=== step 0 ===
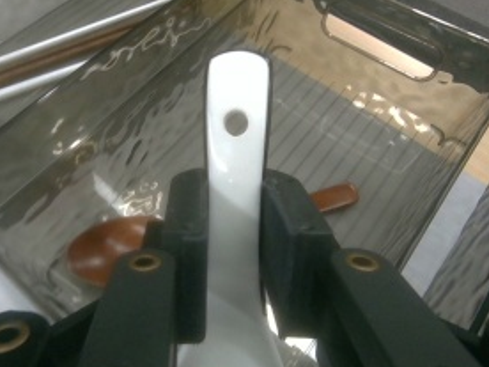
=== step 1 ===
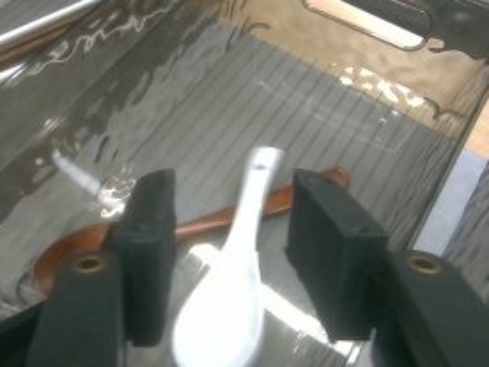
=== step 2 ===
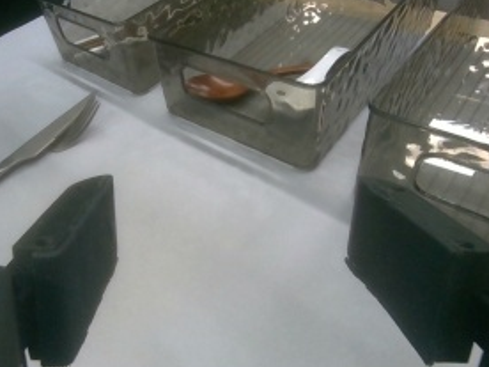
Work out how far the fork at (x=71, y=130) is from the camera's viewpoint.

It's about 342 mm away.

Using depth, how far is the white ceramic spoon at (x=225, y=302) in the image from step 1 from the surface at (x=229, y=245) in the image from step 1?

It comes to 31 mm.

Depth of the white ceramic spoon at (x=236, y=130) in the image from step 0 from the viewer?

I'd say 87 mm.

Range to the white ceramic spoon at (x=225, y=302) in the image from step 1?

I'd say 187 mm.

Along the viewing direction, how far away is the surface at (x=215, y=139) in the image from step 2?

Roughly 324 mm from the viewpoint.

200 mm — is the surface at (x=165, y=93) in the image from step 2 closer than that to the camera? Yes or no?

no

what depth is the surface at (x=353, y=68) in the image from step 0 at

296 mm from the camera.

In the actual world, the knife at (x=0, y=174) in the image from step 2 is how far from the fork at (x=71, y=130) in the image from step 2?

Approximately 73 mm.

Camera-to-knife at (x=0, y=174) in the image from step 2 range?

Roughly 306 mm from the viewpoint.

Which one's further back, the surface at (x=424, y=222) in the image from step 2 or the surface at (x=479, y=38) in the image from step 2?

the surface at (x=479, y=38) in the image from step 2

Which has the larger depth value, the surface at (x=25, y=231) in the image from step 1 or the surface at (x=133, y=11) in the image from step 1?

That's the surface at (x=133, y=11) in the image from step 1.

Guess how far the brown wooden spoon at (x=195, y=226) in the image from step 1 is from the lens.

About 213 mm.

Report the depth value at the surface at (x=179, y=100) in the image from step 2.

It's about 327 mm away.

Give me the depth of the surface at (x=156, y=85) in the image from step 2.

Close to 384 mm.

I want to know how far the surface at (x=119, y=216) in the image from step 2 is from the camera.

I'd estimate 274 mm.

